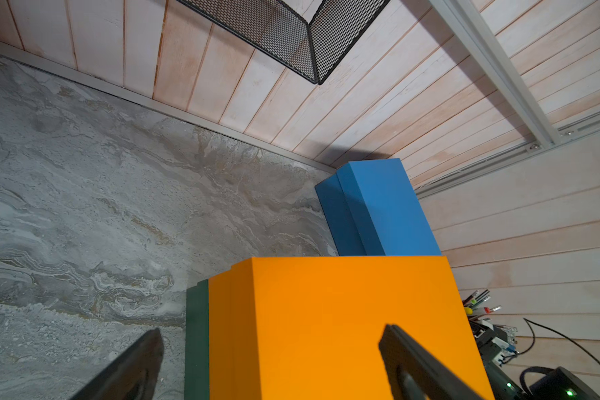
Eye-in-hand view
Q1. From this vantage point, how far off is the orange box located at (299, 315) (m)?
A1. 0.179

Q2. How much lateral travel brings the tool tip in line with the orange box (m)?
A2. right 0.020

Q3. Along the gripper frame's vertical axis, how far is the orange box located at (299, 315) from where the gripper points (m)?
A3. down 0.064

